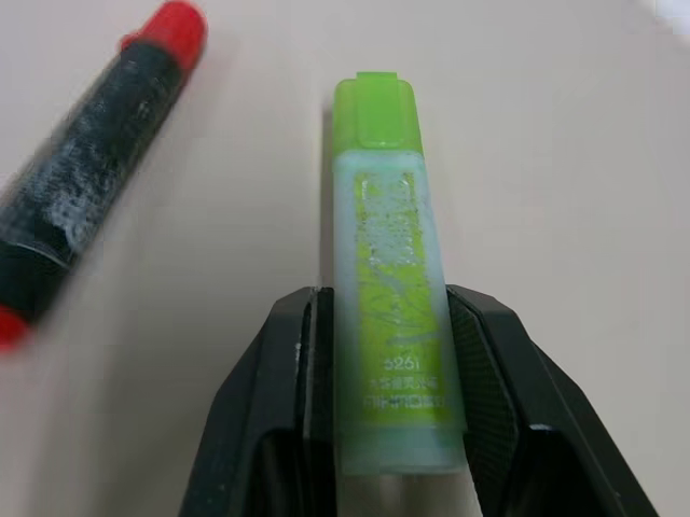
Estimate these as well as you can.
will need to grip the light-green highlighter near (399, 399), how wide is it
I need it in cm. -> 2.3 cm or so.
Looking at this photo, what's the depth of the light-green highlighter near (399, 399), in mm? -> 76 mm.
